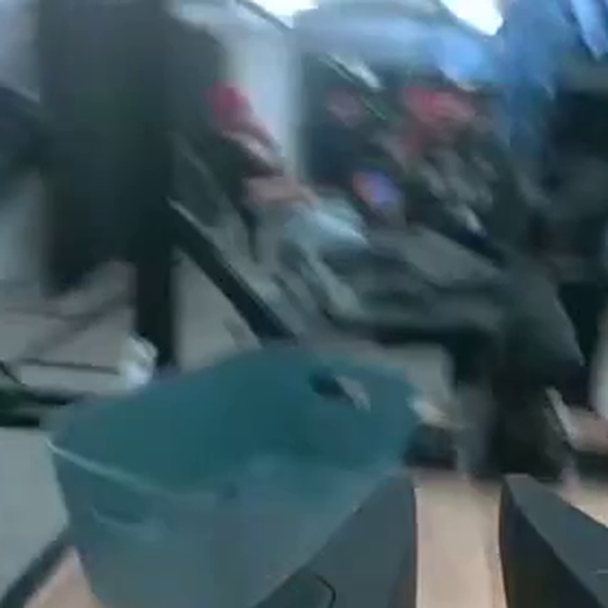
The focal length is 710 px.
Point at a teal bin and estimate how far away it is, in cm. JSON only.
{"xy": [221, 465], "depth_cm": 63.5}
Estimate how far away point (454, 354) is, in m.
1.026
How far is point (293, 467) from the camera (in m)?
0.671
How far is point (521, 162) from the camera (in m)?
0.425
